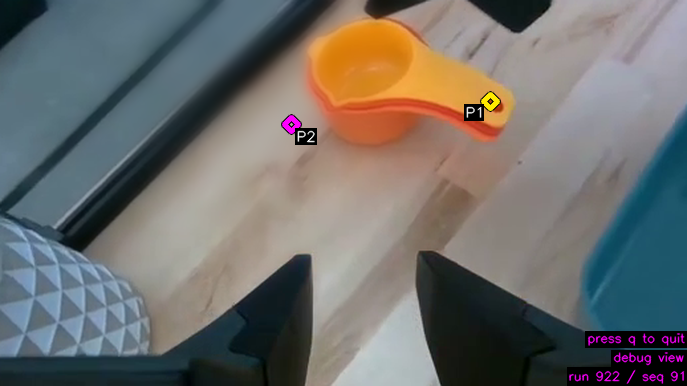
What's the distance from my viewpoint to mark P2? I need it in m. 0.356 m.
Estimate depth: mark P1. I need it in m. 0.278 m.
